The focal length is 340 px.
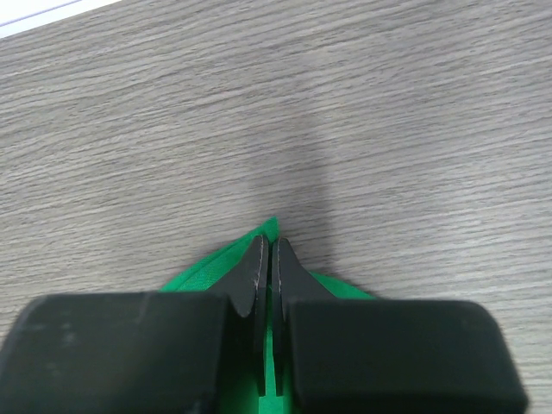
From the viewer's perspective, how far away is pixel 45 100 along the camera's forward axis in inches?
6.97

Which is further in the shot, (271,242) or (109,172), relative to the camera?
(109,172)

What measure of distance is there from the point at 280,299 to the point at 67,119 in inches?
6.30

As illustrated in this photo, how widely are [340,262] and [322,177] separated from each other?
0.127 ft

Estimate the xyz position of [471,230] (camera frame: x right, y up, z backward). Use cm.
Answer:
(8.0, -1.0, -13.9)

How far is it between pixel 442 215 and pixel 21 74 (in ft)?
0.731

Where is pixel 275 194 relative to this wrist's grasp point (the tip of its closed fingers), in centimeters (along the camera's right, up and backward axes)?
(0.2, 2.3, -0.5)

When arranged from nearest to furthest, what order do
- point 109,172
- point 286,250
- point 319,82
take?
1. point 286,250
2. point 319,82
3. point 109,172

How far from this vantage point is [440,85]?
0.139 meters

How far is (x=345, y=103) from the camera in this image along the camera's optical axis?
147 millimetres

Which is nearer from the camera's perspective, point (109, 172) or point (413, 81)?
point (413, 81)

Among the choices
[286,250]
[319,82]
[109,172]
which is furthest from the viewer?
[109,172]

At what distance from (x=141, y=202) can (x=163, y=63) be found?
69mm

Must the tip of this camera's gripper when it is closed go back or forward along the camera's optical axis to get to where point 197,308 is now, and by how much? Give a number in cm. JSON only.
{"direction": "back", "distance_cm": 11.5}

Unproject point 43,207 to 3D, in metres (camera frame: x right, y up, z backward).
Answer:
(-0.126, 0.000, -0.180)

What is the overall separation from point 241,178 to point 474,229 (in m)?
0.103

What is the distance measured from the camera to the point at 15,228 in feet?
0.602

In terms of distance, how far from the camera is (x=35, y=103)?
0.585 feet

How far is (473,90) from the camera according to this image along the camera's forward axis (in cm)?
13.7

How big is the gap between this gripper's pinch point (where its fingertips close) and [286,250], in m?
0.025

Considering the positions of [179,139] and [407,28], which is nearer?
[407,28]

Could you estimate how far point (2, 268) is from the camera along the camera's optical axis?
0.186m

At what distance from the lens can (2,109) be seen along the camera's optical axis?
183mm

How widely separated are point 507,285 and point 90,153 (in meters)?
0.203

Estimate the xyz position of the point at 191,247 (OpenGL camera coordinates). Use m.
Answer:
(-0.042, -0.020, -0.163)

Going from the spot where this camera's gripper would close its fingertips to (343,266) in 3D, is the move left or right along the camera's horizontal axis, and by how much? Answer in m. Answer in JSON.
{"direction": "right", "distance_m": 0.032}

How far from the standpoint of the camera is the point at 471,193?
0.454ft
